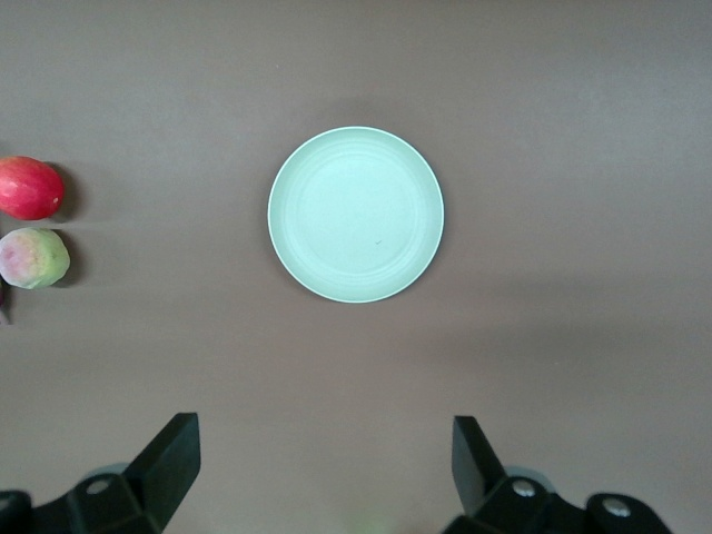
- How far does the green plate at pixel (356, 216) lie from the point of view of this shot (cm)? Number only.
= 57
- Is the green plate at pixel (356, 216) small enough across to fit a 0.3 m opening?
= Yep
